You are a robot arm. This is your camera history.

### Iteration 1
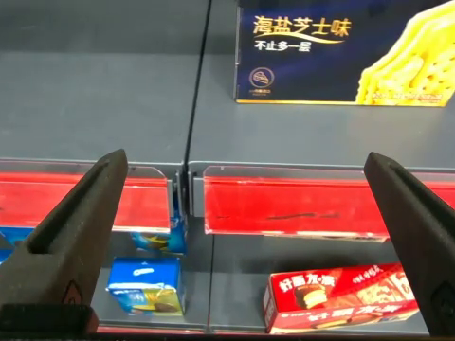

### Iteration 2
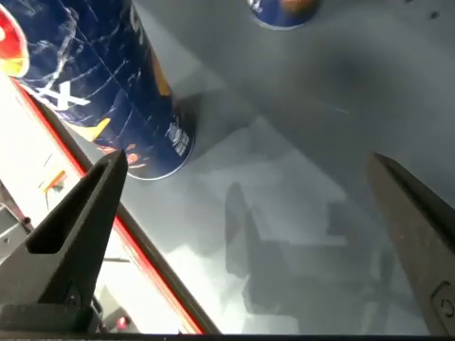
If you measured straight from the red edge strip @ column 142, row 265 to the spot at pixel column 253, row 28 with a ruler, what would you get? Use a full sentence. The vector from the red edge strip @ column 142, row 265 to the spot at pixel column 253, row 28 has a length of 24.5 cm.
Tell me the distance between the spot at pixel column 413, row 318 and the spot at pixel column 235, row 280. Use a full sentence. The distance separating the spot at pixel column 413, row 318 and the spot at pixel column 235, row 280 is roughly 12.5 cm.
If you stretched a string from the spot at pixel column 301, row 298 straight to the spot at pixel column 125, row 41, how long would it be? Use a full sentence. The Euclidean distance from the spot at pixel column 301, row 298 to the spot at pixel column 125, row 41 measures 20.0 cm.

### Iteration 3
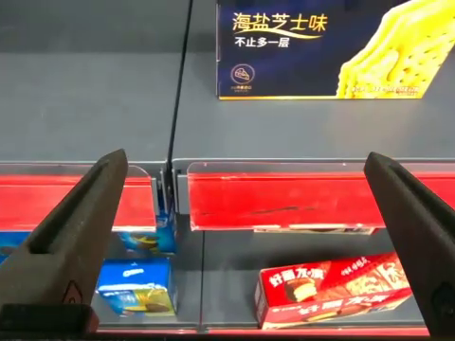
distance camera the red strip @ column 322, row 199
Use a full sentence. The red strip @ column 322, row 199 sits 21.0 cm from the camera.
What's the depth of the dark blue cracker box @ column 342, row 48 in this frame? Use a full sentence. The distance from the camera to the dark blue cracker box @ column 342, row 48 is 21.6 cm.
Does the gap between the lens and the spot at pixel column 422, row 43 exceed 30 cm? No
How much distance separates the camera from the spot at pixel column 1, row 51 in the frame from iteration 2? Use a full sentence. The camera sees the spot at pixel column 1, row 51 in the frame from iteration 2 at a depth of 11.1 cm.

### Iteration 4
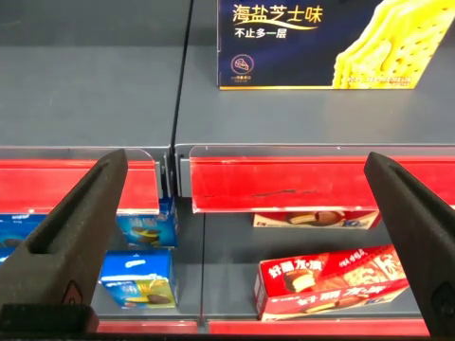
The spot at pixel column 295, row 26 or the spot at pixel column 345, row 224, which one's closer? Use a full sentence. Weighing the spot at pixel column 345, row 224 against the spot at pixel column 295, row 26 for camera distance, the nearer is the spot at pixel column 295, row 26.
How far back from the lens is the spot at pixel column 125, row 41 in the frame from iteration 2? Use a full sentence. The estimated depth of the spot at pixel column 125, row 41 in the frame from iteration 2 from the camera is 14.5 cm.
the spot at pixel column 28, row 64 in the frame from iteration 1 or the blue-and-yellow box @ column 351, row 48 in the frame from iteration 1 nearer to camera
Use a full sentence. Of the two, the spot at pixel column 28, row 64 in the frame from iteration 1 and the blue-and-yellow box @ column 351, row 48 in the frame from iteration 1, the one nearest the camera is the blue-and-yellow box @ column 351, row 48 in the frame from iteration 1.
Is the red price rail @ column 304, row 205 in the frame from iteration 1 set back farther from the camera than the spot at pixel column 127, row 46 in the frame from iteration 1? No
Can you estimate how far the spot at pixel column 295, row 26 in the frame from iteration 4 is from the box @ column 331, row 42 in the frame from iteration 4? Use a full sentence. The box @ column 331, row 42 in the frame from iteration 4 and the spot at pixel column 295, row 26 in the frame from iteration 4 sit about 3.2 cm from each other.
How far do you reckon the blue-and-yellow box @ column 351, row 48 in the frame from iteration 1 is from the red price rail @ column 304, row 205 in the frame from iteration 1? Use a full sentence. The red price rail @ column 304, row 205 in the frame from iteration 1 lies at a distance from the blue-and-yellow box @ column 351, row 48 in the frame from iteration 1 of about 11.2 cm.
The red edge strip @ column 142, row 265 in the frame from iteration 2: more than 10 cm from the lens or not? Yes
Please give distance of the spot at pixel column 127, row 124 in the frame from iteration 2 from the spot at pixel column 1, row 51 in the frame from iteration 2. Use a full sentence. From the spot at pixel column 127, row 124 in the frame from iteration 2 to the spot at pixel column 1, row 51 in the frame from iteration 2 it is 7.1 cm.
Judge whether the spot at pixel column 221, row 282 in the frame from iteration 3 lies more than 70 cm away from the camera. No
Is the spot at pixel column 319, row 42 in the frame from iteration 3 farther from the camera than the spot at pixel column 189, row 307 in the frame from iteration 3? No
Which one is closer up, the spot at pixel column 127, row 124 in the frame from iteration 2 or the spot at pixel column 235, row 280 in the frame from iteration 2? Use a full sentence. Of the spot at pixel column 127, row 124 in the frame from iteration 2 and the spot at pixel column 235, row 280 in the frame from iteration 2, the shallower in depth is the spot at pixel column 127, row 124 in the frame from iteration 2.
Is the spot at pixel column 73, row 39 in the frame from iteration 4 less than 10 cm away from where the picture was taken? No
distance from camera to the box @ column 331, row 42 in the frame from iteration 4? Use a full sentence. The box @ column 331, row 42 in the frame from iteration 4 lies at roughly 22.8 cm from the camera.
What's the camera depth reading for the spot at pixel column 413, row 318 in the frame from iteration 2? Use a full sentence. In camera coordinates, the spot at pixel column 413, row 318 in the frame from iteration 2 has a depth of 21.1 cm.
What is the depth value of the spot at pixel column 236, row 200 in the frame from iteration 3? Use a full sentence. The spot at pixel column 236, row 200 in the frame from iteration 3 sits 20.9 cm from the camera.
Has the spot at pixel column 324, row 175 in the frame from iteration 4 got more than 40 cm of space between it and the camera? No
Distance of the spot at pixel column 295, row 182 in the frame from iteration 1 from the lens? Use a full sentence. The spot at pixel column 295, row 182 in the frame from iteration 1 appears at a camera distance of 20.0 cm.
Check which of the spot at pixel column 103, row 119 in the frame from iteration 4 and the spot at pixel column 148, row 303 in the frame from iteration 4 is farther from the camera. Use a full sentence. From the camera's viewpoint, the farther of the spot at pixel column 103, row 119 in the frame from iteration 4 and the spot at pixel column 148, row 303 in the frame from iteration 4 is the spot at pixel column 148, row 303 in the frame from iteration 4.
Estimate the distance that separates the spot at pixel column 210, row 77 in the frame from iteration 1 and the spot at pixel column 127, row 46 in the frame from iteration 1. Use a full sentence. The spot at pixel column 127, row 46 in the frame from iteration 1 lies at a distance from the spot at pixel column 210, row 77 in the frame from iteration 1 of about 9.5 cm.
